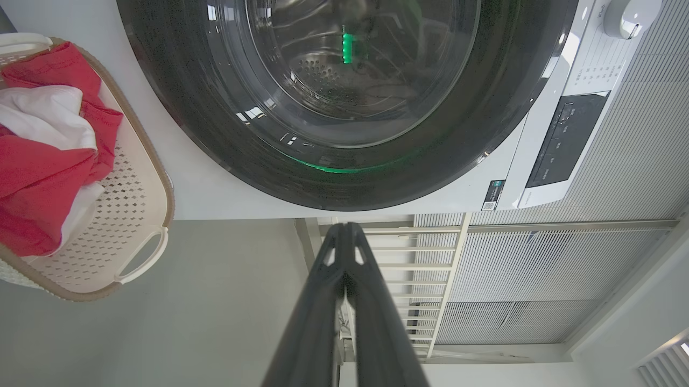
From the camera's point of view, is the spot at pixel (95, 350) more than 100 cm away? no
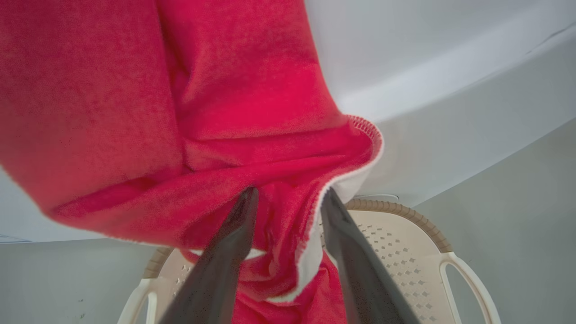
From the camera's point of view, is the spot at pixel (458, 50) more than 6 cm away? yes
